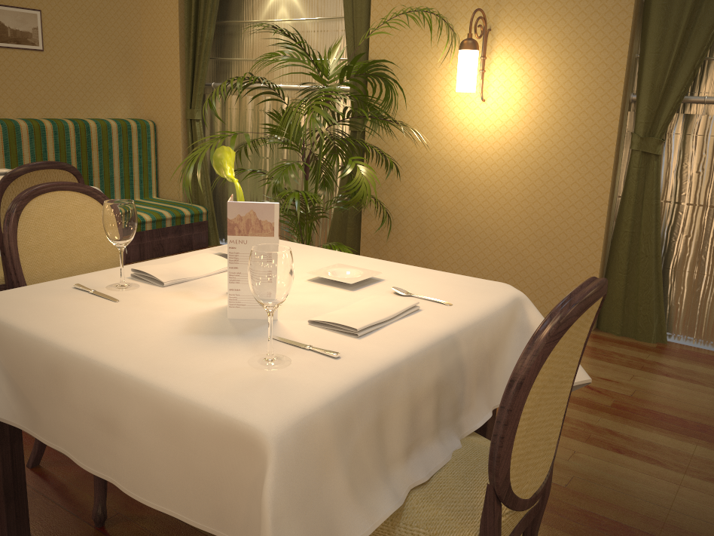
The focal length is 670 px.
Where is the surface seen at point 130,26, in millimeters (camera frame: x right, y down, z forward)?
(-1903, -2026, 5563)

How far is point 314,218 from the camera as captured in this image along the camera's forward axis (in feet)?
13.2

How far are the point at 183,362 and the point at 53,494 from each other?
3.89ft

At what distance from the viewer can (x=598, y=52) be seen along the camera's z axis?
362 centimetres

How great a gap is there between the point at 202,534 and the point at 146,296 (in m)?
0.77

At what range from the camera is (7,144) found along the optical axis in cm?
471

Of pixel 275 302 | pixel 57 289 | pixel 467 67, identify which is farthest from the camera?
pixel 467 67

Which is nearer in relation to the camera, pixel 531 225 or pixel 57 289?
pixel 57 289

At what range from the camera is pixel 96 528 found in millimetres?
1974

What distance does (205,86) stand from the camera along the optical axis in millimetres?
5576

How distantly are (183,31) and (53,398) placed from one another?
469 cm

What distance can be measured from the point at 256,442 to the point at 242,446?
0.04m

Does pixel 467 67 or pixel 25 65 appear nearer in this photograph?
pixel 467 67

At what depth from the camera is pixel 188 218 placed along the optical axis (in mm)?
5389

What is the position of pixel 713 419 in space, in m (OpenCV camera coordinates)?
(1.51, 0.64, 2.86)

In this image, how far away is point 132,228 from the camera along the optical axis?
5.58 ft

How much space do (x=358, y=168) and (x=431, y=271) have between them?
1993 millimetres

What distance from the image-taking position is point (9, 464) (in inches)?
67.4

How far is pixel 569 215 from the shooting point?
3.87 meters

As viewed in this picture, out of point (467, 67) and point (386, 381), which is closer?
point (386, 381)

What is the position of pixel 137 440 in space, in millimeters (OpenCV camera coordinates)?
(-403, 317, 1225)

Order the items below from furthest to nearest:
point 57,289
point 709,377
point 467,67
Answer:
point 467,67, point 709,377, point 57,289

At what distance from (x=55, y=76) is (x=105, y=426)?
15.1 feet
